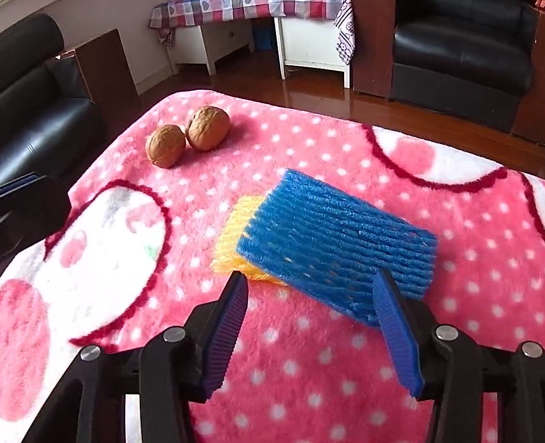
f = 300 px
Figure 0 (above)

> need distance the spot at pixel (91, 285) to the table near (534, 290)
~26.8 centimeters
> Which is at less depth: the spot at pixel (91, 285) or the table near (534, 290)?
the table near (534, 290)
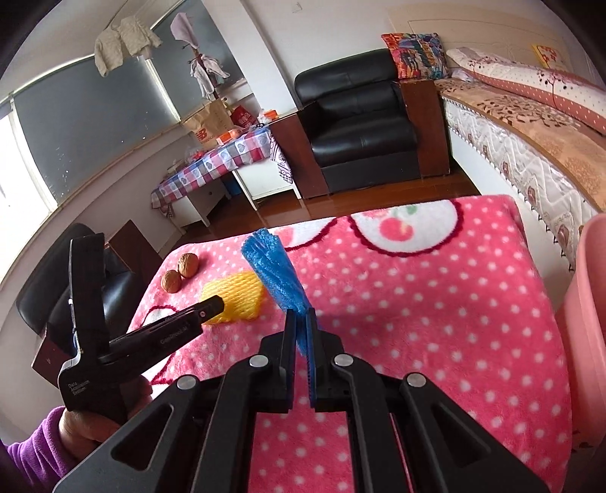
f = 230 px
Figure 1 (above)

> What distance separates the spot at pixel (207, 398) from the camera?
~6.6 centimeters
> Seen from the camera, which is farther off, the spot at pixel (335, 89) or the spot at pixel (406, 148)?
the spot at pixel (335, 89)
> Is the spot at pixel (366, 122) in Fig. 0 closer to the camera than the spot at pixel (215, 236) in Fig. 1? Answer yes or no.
yes
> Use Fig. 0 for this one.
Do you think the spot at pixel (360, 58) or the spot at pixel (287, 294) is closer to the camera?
the spot at pixel (287, 294)
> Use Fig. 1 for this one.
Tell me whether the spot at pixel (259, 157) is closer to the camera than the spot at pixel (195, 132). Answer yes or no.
yes
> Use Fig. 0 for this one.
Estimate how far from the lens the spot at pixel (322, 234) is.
~13.7 centimeters
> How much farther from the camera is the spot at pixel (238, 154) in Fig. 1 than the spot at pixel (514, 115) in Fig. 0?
50.0 centimeters
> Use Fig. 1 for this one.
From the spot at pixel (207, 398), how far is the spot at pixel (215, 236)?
~171.5 centimeters
